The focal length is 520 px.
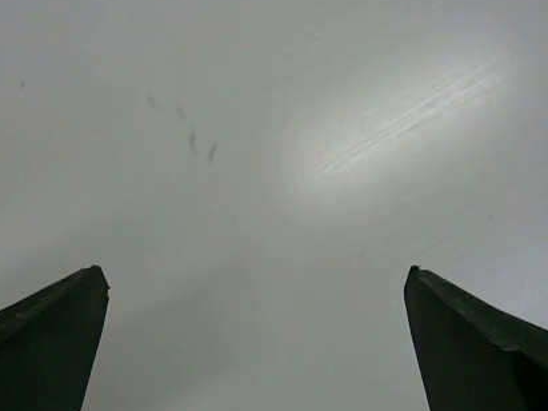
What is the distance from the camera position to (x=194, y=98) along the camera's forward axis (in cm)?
38.2

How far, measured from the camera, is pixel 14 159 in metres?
0.374

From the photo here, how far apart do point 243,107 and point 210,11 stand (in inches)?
2.90

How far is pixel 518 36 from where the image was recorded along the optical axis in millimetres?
397

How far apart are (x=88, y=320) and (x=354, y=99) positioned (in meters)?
0.296

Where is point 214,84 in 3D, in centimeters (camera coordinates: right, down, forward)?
(-4.4, -8.8, 38.3)

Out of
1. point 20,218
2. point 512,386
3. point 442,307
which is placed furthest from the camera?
point 20,218

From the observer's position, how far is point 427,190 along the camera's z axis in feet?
1.291

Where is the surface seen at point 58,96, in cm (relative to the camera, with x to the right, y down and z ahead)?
(-15.5, -7.8, 37.6)

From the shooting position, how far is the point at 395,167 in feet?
1.286

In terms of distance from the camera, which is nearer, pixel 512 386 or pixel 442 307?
pixel 512 386

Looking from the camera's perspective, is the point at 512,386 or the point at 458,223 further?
the point at 458,223

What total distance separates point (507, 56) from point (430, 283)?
0.331 m

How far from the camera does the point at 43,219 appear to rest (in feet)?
1.232

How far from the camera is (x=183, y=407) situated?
383mm

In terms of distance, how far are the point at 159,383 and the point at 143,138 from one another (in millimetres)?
180

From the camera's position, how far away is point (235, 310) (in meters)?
0.385

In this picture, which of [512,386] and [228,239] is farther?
[228,239]

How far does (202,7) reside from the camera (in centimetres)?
38.2

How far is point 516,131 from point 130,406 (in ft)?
1.169

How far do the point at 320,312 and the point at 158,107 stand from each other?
0.192 meters

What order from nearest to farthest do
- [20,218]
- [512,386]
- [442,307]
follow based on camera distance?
[512,386] < [442,307] < [20,218]

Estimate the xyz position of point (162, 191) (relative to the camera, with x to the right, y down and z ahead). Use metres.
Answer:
(-0.081, -0.010, 0.381)
